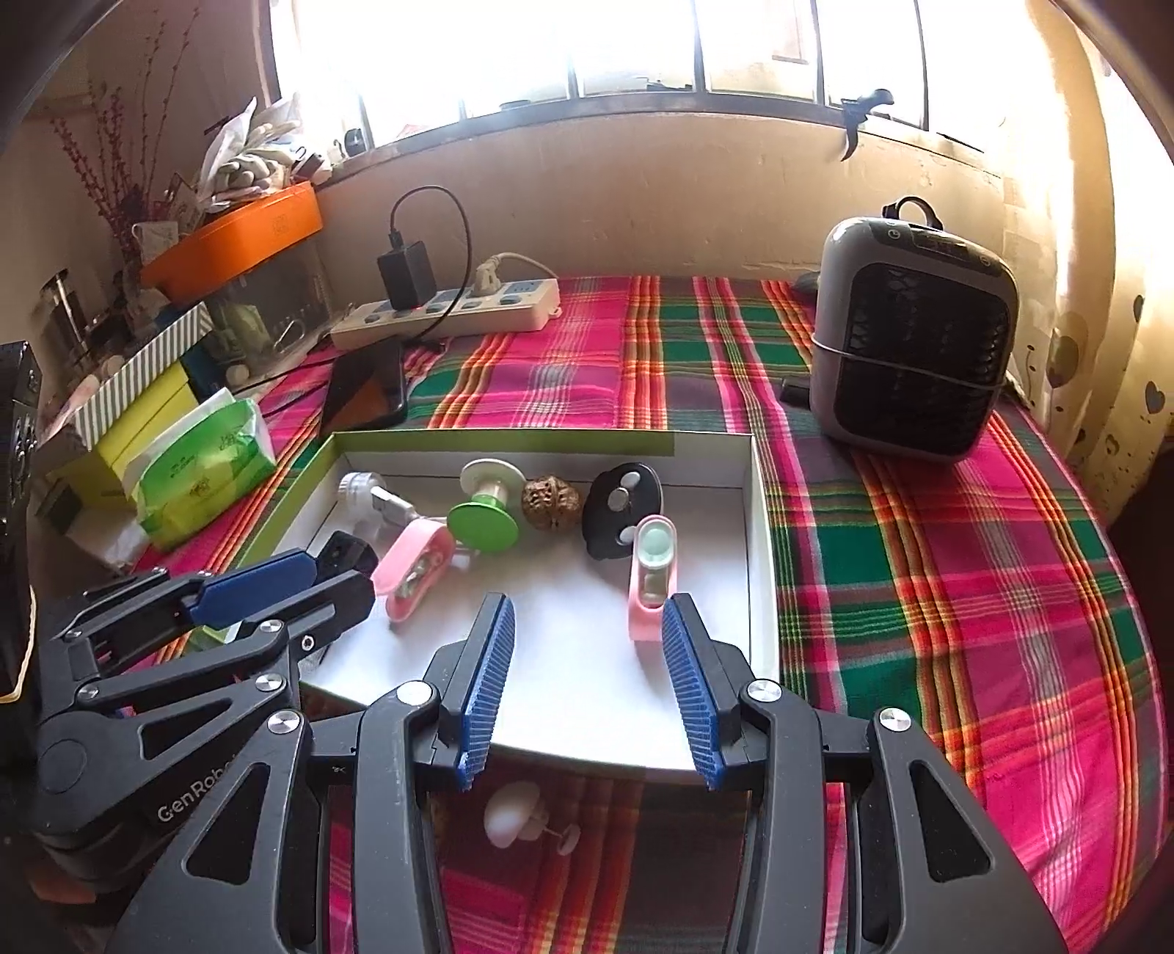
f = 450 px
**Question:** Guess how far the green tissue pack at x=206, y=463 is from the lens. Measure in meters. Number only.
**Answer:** 0.248

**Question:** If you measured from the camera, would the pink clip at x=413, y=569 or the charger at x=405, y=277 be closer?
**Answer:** pink clip

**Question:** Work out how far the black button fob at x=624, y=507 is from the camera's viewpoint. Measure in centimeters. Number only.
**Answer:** 18.9

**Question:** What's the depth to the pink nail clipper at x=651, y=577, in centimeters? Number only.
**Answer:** 16.6

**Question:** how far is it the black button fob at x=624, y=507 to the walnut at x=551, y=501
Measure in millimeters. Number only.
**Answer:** 33

